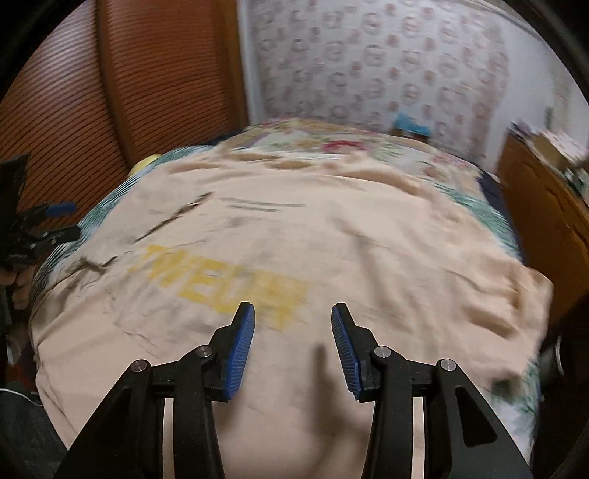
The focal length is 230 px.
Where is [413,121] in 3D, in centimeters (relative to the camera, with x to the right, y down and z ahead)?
(97.0, -107.0, 148.0)

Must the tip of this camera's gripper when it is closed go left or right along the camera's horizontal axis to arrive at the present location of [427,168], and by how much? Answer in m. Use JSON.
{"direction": "right", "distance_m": 0.629}

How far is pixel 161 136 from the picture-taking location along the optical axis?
80.8cm

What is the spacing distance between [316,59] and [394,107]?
76.5 centimetres

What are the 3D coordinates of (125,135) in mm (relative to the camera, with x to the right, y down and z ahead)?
(-671, -466, 641)

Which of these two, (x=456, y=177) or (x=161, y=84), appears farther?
(x=456, y=177)

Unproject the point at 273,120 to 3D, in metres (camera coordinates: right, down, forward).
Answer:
(-0.136, -0.832, 1.280)

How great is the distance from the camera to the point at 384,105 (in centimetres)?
151.2

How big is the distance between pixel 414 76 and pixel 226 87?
4.578ft

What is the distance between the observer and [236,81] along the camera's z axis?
1.079 meters

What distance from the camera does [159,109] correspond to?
29.01 inches

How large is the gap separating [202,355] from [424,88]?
80.69 inches

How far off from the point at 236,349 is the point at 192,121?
3.950 ft

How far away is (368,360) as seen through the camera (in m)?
0.073

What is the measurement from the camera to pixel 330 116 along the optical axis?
177.0 centimetres

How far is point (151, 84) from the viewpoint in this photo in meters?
0.631

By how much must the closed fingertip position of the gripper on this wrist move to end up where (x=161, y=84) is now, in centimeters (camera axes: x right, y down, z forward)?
(-58.3, -76.9, 54.2)

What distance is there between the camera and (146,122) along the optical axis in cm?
70.4

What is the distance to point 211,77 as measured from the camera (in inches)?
35.57

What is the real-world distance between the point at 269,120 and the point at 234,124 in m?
0.232

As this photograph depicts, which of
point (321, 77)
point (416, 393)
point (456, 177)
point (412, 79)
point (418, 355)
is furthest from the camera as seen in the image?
point (321, 77)

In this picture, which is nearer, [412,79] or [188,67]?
[188,67]

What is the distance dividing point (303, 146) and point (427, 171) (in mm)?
617

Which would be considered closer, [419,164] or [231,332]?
[231,332]

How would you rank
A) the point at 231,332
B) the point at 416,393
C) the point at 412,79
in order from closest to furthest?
the point at 416,393 → the point at 231,332 → the point at 412,79

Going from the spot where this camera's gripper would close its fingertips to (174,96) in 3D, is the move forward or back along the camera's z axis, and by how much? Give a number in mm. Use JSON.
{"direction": "forward", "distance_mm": 641}

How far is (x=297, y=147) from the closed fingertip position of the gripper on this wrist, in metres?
1.068
